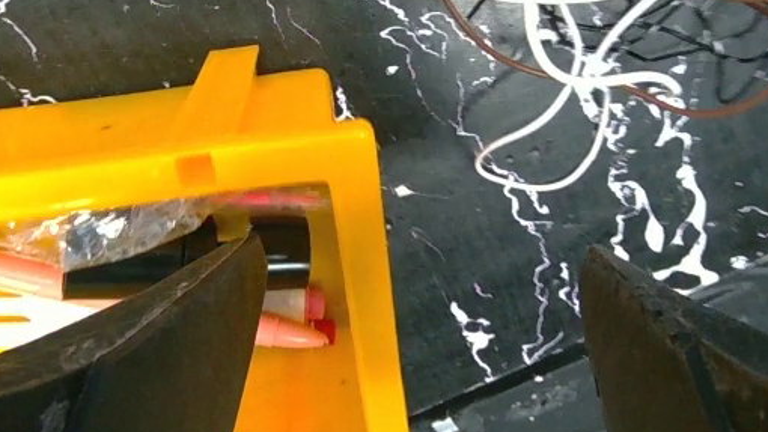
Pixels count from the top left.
Distance, please: fingertips to the yellow bin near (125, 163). Use meters.
=> Around 0.064m
